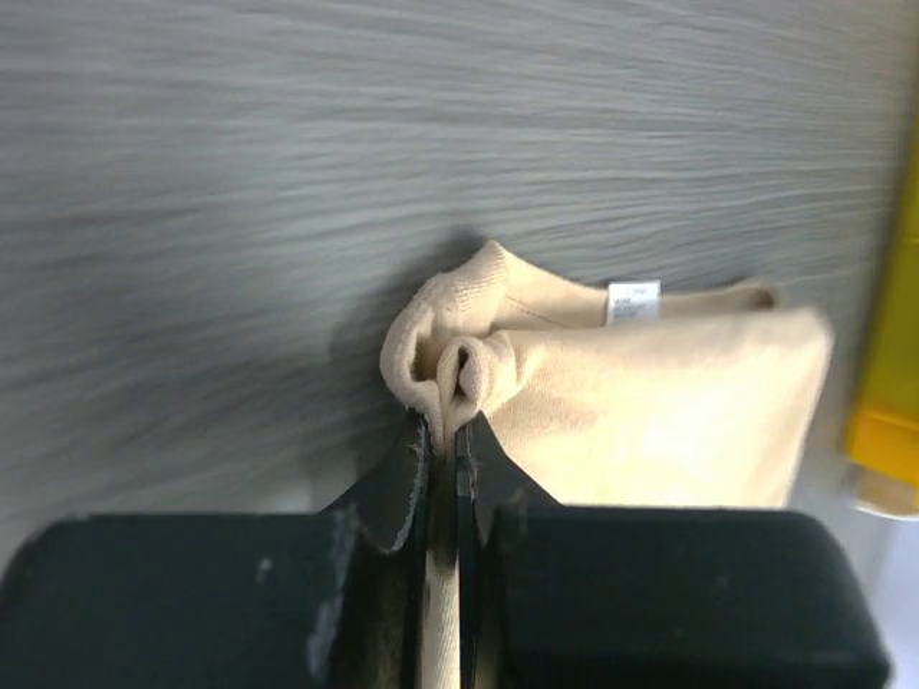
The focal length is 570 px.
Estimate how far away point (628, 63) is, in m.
0.171
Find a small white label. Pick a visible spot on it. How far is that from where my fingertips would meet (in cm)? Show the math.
Where the fingertips would meet: pixel (448, 416), depth ≈ 14.9 cm
Small white label: pixel (633, 300), depth ≈ 19.9 cm
Ahead = object depth - fingertip depth = 19.9 - 14.9 = 5.0 cm
Right of the fingertips ≈ 6.4 cm
Down from the fingertips ≈ -3.5 cm
Total distance = sqrt(ahead^2 + right^2 + down^2) = sqrt(5.0^2 + 6.4^2 + (-3.5)^2) = 8.8 cm
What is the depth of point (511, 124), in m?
0.150
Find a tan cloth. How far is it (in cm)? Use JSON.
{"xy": [684, 408], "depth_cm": 21.0}
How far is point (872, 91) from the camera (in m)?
0.283
